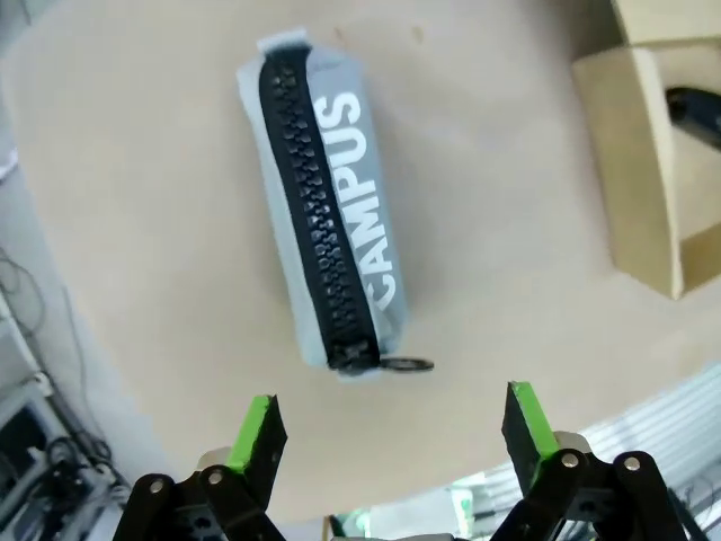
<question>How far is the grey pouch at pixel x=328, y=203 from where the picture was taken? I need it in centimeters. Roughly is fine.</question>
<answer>21 cm</answer>
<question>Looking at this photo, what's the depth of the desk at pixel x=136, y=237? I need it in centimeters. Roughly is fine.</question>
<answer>31 cm</answer>
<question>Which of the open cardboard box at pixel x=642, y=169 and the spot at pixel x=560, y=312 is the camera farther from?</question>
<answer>The spot at pixel x=560, y=312</answer>
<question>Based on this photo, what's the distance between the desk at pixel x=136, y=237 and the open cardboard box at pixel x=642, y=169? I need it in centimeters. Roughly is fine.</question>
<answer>40 cm</answer>
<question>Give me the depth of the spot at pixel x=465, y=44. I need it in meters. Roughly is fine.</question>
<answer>0.27 m</answer>
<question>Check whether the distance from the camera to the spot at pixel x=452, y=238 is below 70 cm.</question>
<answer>Yes</answer>
